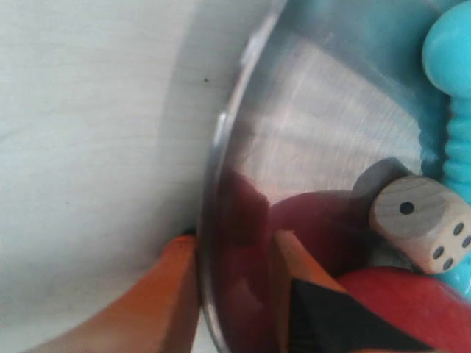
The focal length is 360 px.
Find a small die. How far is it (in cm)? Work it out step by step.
Position in the image: (421, 217)
Endpoints: (401, 250), (450, 190)
Size in the image = √((450 − 401)² + (250 − 190)²) = 77 px
Actual size ≈ 2.7 cm
Distance from the camera = focal length × actual size / size in the image = 360 × 2.7 / 77 = 12.6 cm
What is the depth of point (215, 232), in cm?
11.6
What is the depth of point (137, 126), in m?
0.106
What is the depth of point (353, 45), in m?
0.122
